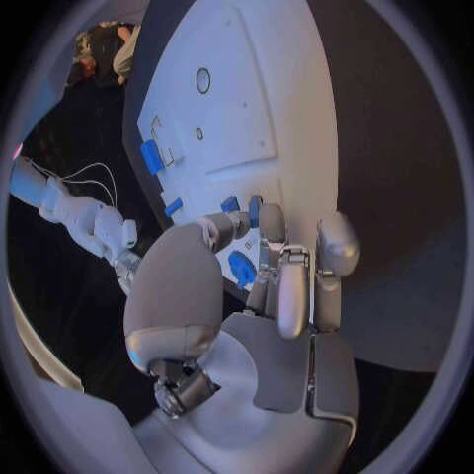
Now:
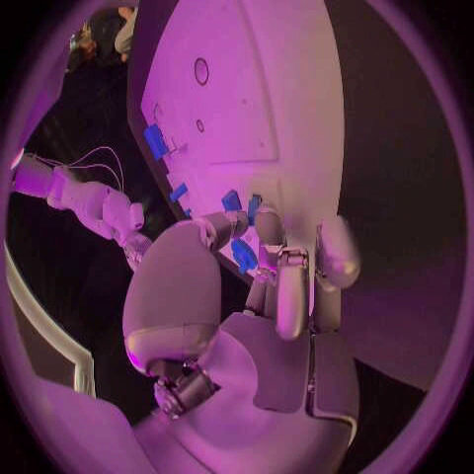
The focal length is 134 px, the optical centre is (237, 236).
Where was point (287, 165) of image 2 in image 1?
[287, 161]
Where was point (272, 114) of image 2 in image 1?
[270, 114]
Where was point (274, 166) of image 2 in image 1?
[273, 164]
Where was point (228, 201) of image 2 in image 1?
[227, 207]
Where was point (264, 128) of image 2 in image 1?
[263, 128]
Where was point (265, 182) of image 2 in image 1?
[265, 182]
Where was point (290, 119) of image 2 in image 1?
[288, 118]
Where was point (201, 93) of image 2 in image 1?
[202, 101]
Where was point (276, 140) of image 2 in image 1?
[275, 139]
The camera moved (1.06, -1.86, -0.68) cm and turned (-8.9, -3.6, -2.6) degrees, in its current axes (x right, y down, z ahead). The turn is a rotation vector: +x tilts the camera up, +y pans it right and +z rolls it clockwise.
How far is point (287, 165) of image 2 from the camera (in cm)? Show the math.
In image 1: (287, 161)
Lens distortion: too large to triangulate
Estimated depth ≈ 10.0 cm
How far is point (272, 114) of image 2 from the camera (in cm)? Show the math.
In image 1: (270, 114)
Lens distortion: too large to triangulate
Estimated depth ≈ 8.2 cm
